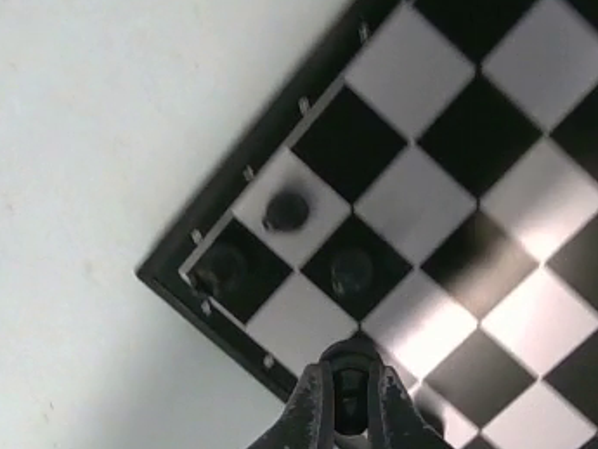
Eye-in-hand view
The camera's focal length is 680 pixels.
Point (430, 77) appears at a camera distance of 9.1 in.
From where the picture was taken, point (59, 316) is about 11.7 in away.
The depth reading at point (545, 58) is 8.7 in.
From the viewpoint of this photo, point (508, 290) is 9.4 in away.
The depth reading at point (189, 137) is 10.6 in.
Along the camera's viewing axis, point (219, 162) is 10.5 in out.
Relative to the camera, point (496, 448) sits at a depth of 9.9 in.
